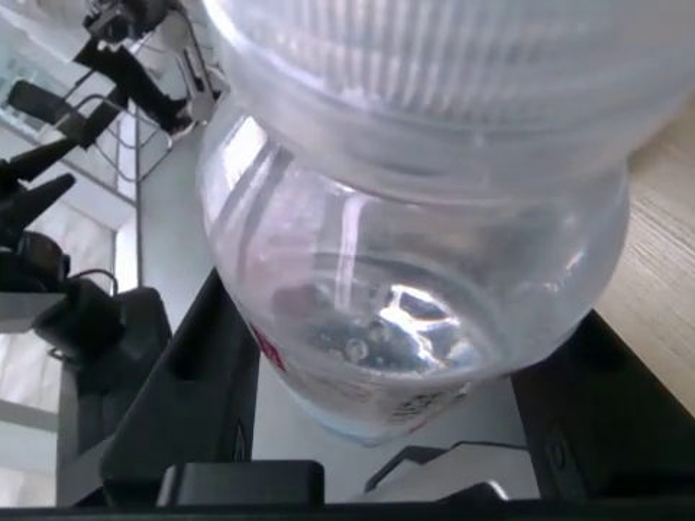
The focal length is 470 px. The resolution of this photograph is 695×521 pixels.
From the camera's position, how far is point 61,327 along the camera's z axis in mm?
492

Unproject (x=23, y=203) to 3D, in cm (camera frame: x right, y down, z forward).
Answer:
(-28.8, -5.1, 40.9)

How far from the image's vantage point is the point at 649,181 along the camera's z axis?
17.49 inches

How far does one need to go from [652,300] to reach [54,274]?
0.550m

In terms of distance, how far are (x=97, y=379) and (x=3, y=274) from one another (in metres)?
0.156

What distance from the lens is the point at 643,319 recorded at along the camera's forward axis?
388 millimetres

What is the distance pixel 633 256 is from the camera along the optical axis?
16.40 inches

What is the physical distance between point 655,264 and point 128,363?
0.529 metres

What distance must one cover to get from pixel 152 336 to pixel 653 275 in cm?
50.4

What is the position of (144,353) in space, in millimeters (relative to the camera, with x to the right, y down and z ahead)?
(-229, 105, 524)

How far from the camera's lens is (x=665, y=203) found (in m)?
0.425

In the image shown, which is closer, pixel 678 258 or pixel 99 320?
pixel 678 258

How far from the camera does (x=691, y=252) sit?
393 millimetres

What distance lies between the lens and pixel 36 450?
1884 millimetres

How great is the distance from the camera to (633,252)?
0.419 metres
